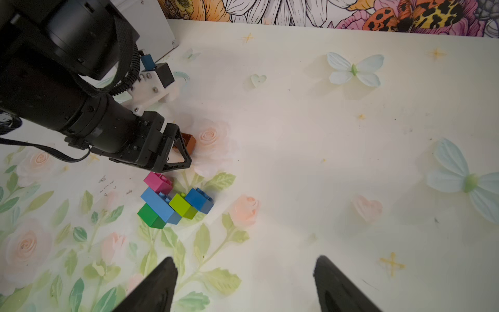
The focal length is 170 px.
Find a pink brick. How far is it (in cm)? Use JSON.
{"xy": [158, 182], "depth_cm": 28.5}
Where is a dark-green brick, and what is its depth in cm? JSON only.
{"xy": [151, 217], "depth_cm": 26.4}
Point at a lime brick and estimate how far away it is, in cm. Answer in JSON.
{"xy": [183, 207], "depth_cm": 25.9}
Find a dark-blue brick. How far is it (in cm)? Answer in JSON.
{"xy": [199, 200], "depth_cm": 26.1}
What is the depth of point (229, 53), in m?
0.43
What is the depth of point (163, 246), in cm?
27.5
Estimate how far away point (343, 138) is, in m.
0.30
